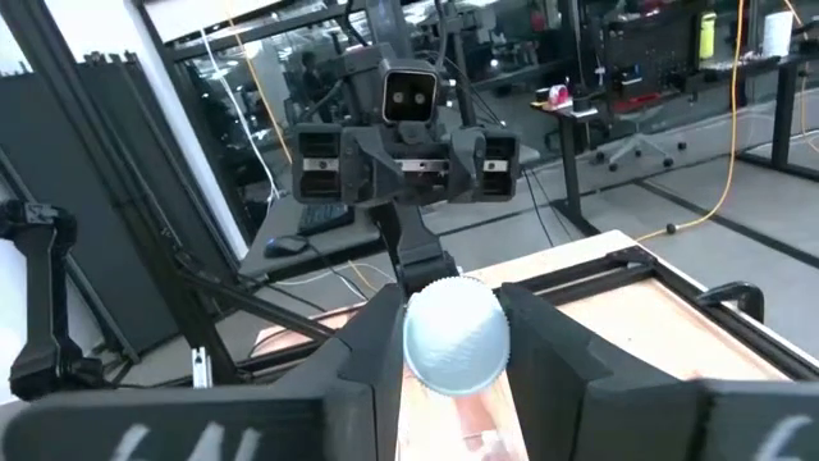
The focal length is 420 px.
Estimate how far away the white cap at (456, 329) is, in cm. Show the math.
True size ~ 2.7 cm
Edges: (456, 277), (456, 395)
Size in the image = 395 - 277 = 118 px
Distance = focal length * true size / size in the image = 420 * 2.7 / 118 = 9.6 cm
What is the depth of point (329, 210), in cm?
115.4
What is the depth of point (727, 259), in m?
2.08
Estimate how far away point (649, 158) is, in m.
3.44
